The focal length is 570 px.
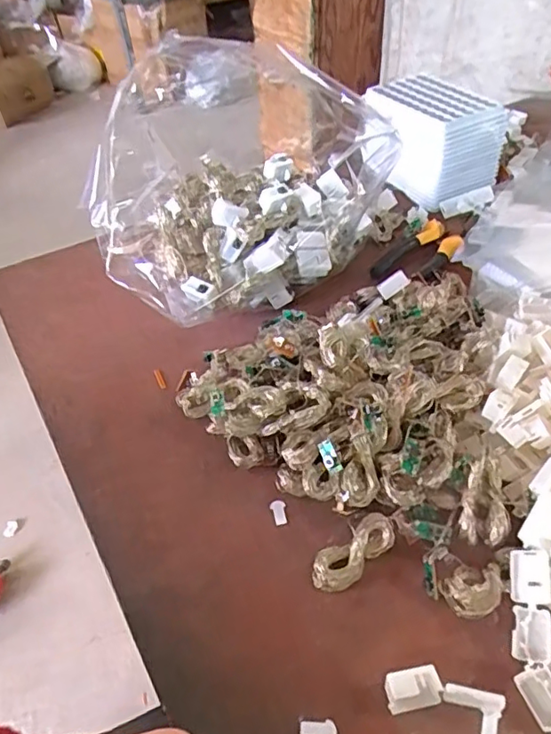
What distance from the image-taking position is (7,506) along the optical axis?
1.223m

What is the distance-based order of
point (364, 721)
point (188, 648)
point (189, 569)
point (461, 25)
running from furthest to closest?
point (461, 25) > point (189, 569) > point (188, 648) > point (364, 721)

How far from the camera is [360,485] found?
36.4cm

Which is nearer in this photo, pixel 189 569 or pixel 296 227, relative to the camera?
pixel 189 569

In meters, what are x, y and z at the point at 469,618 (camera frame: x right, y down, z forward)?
(0.107, 0.138, 0.315)

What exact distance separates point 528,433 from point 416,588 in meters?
0.115

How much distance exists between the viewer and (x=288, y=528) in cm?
36.2

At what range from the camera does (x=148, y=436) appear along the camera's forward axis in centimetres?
41.9

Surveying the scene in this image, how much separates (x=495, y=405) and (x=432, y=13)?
1.002 m

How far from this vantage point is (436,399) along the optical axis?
0.385 m

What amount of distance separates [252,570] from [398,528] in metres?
0.092

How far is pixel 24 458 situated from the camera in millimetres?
1339

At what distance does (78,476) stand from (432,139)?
0.575m

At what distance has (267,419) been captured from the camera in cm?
39.5

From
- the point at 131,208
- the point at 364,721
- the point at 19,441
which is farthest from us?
the point at 19,441

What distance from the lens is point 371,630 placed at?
0.316 meters

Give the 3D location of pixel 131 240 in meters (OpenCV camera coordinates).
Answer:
(-0.136, -0.120, 0.542)

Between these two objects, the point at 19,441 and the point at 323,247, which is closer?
the point at 323,247

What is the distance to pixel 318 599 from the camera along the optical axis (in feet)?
1.080

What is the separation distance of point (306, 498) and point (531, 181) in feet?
1.583

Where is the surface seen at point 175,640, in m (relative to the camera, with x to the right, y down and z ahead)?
(-0.055, 0.150, 0.315)

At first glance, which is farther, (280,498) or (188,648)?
(280,498)

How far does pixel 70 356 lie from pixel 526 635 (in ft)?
1.272
